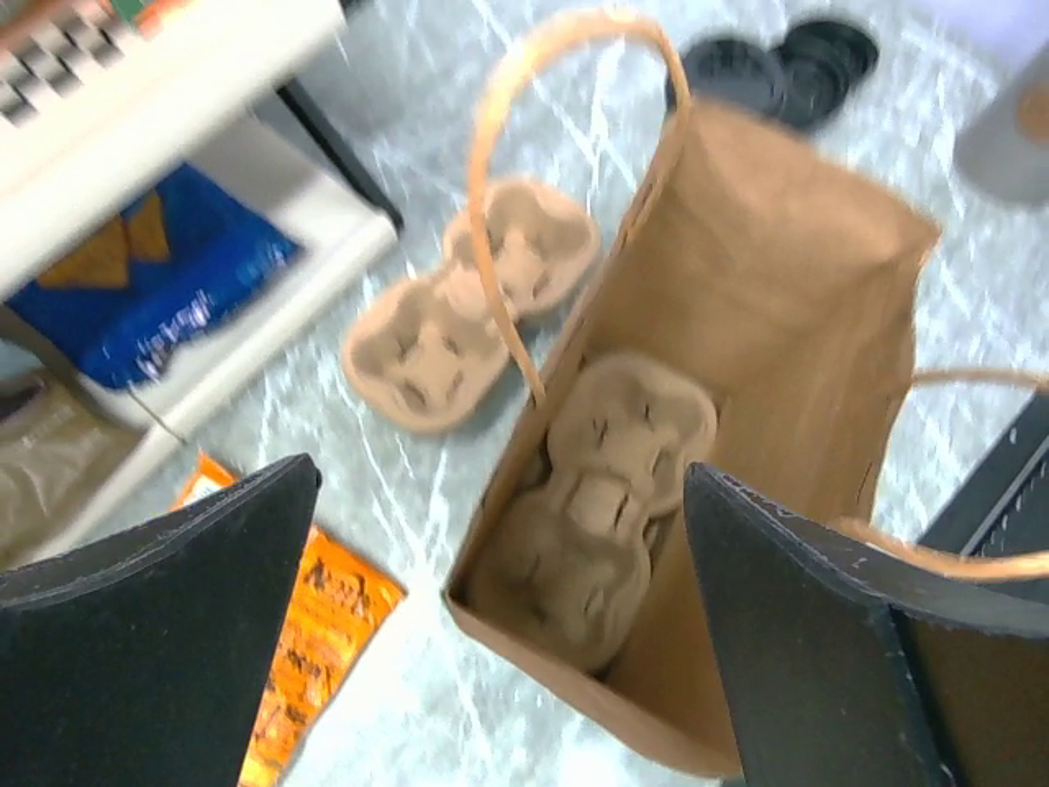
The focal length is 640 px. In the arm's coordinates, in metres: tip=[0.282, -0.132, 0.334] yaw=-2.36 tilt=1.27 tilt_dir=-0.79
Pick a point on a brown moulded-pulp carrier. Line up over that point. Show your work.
Brown moulded-pulp carrier: at (599, 494)
Spot straight below the gripper: (500, 594)
Error right in the picture ~ 0.064 m
Error up in the picture ~ 0.063 m
Picture right, in the arm's axes = (cos(yaw), sin(yaw)) = (cos(-2.36), sin(-2.36)) = (-0.710, -0.704)
Picture up, in the arm's axes = (-sin(yaw), cos(yaw)) = (0.704, -0.710)
Move = error right * picture right + error up * picture up = 0.064 * (-0.710, -0.704) + 0.063 * (0.704, -0.710) = (-0.001, -0.090) m
New position = tip + move = (0.282, -0.132) + (-0.001, -0.090) = (0.281, -0.222) m
Distance to move = sqrt((-0.001)**2 + (-0.090)**2) = 0.090 m
Lined up before moving (within 0.02 m)? 0.090 >= 0.02, so no
